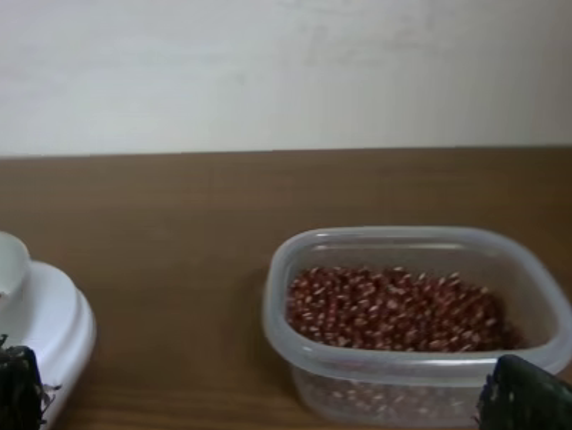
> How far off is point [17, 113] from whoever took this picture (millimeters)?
Maybe 610 mm.
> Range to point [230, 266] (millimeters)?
The depth is 411 mm.
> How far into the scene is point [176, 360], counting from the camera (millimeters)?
Around 320 mm.
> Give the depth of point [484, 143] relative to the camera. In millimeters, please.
Looks like 612 mm.
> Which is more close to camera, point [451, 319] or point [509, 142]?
Point [451, 319] is closer.
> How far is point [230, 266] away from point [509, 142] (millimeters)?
That's roughly 418 mm.
